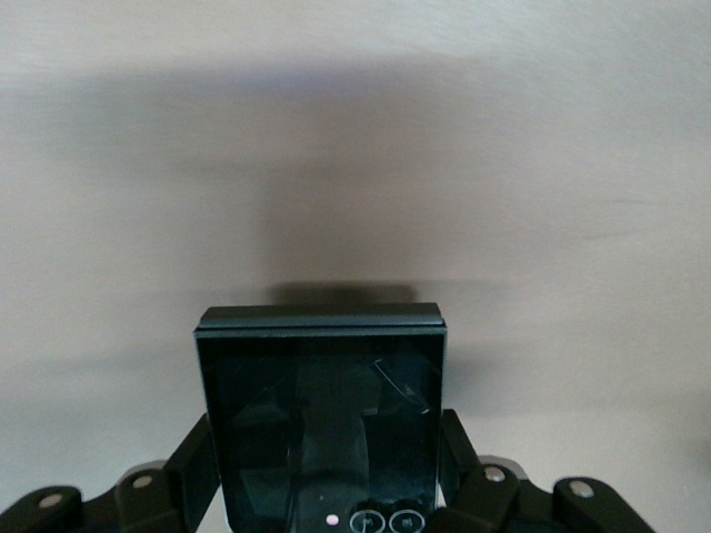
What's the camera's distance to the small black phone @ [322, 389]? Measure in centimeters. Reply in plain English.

I'd estimate 13.0cm.

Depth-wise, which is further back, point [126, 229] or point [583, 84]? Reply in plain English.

Point [126, 229] is further away.

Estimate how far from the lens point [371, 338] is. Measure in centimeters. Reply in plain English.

Around 12.4cm.

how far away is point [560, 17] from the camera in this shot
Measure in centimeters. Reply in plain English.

That's 11.2cm.

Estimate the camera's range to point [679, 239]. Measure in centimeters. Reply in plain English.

Depth: 13.7cm.

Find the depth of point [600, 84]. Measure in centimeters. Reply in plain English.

Around 11.9cm.

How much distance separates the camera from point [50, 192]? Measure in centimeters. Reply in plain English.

About 13.7cm from the camera.

